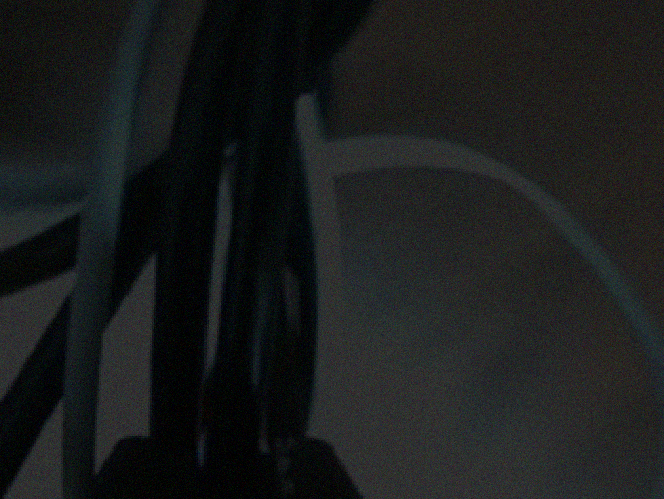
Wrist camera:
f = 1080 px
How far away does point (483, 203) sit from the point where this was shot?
Roughly 25.6cm

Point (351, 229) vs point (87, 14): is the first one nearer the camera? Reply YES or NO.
NO

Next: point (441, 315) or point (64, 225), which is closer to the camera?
Point (64, 225)

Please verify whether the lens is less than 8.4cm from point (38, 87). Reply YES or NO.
NO

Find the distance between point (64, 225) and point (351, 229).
Roughly 6.6cm

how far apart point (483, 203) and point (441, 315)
Roughly 2.8cm

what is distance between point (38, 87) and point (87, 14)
Roughly 1.6cm

